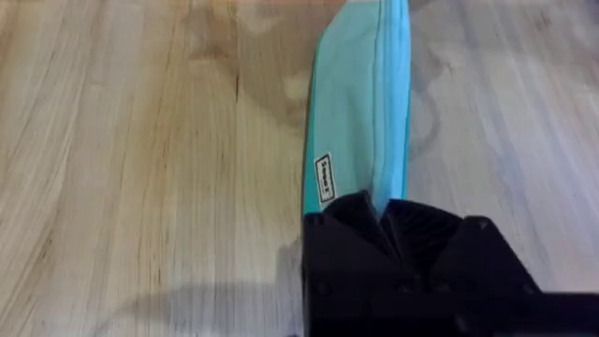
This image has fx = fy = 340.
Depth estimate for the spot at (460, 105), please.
about 321 mm
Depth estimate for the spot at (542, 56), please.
about 347 mm
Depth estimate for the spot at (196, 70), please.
about 320 mm
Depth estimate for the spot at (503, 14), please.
about 365 mm
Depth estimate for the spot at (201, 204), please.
about 275 mm
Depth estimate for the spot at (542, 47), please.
about 352 mm
